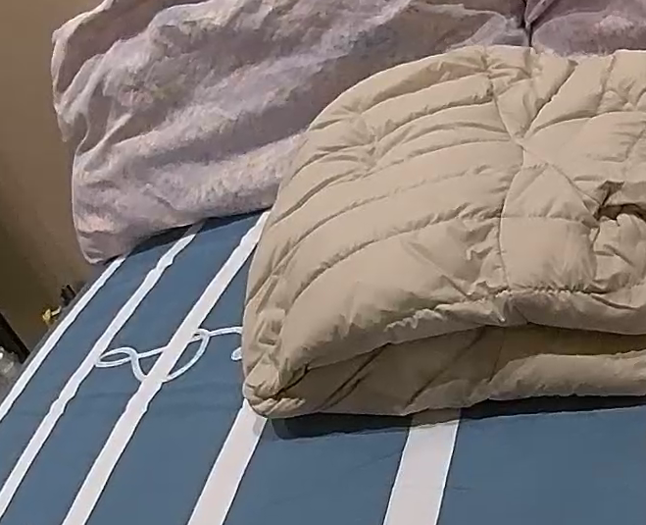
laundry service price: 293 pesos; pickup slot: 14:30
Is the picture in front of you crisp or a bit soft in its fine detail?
A bit soft
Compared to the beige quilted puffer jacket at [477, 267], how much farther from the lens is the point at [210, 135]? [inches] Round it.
16
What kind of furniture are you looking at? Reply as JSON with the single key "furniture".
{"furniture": "bed"}
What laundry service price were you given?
293 pesos
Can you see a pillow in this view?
Yes
